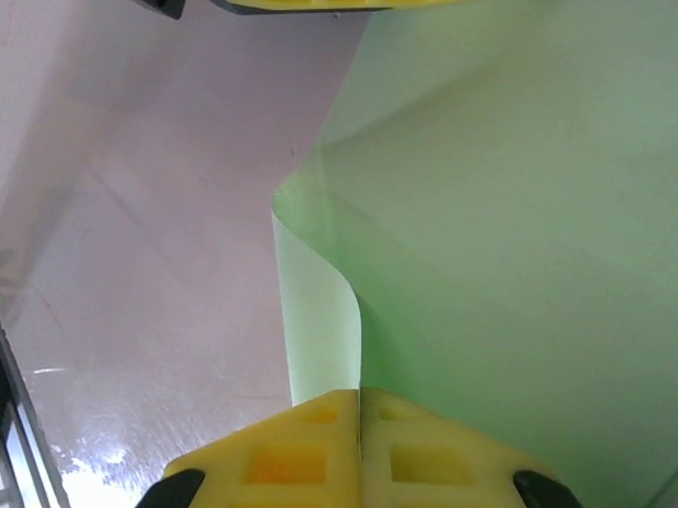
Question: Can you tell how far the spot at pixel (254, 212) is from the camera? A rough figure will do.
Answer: 14 cm

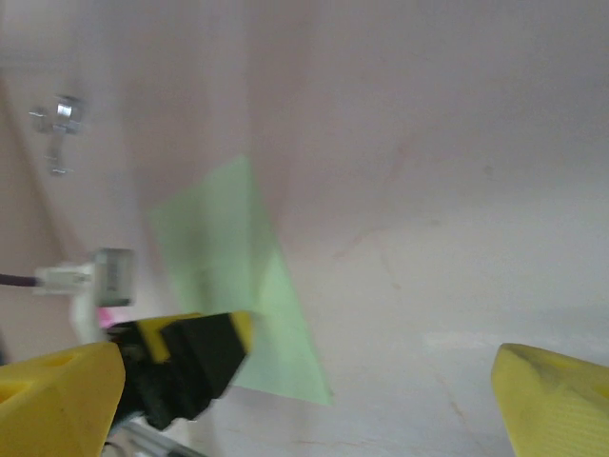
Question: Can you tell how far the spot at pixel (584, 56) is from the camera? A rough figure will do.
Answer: 13 cm

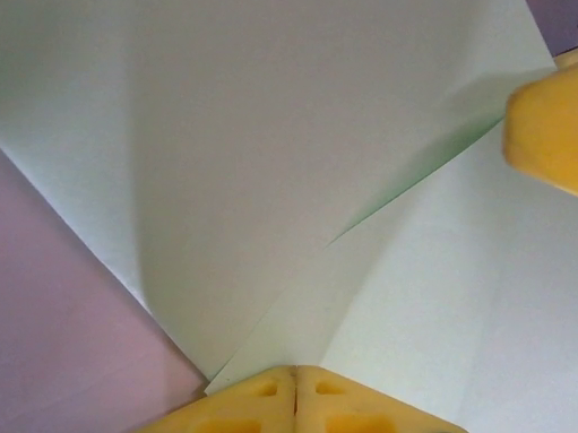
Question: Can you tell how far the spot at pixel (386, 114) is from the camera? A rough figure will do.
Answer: 10 cm

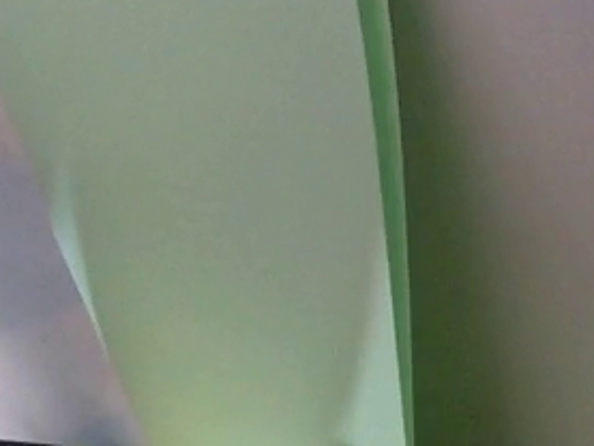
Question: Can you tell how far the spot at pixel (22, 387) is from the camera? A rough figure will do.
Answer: 22 cm

